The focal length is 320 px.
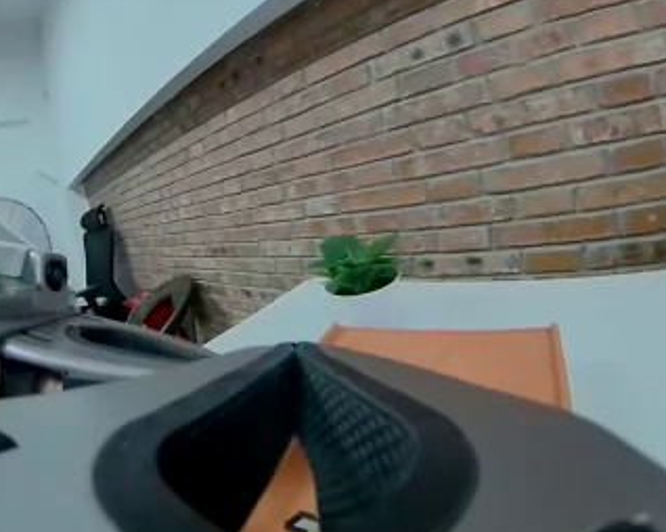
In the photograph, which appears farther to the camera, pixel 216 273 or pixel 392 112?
pixel 216 273

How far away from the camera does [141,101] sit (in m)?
1.03

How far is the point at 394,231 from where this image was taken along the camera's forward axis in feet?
2.61

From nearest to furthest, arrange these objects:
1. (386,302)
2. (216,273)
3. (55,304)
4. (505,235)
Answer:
(55,304), (386,302), (505,235), (216,273)

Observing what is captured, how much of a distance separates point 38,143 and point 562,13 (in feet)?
12.25

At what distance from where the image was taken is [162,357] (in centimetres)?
16.7

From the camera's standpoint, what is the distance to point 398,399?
0.08 meters

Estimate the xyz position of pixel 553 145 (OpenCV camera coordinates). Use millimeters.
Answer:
(430, -206, 520)

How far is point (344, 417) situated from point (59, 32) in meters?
3.13

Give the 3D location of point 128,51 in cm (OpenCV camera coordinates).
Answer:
(-87.8, -88.6, 97.5)

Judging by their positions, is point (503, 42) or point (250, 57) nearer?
point (503, 42)

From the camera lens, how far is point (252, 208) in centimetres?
106.8

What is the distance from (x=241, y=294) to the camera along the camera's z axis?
1303mm

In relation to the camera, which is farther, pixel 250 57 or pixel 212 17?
pixel 250 57

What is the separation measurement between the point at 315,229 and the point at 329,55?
1.619 ft

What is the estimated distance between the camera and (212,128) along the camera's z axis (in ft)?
3.41

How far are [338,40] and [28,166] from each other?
324.8 cm

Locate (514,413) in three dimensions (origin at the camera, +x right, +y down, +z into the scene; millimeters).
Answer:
(42, 35, 69)

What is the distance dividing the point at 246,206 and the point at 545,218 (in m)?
0.90

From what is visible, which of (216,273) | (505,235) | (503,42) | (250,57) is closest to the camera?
(503,42)

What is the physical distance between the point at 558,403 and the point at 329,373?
21.9cm

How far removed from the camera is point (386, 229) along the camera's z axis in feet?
2.63

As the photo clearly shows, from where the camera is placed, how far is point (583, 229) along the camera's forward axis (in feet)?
1.81
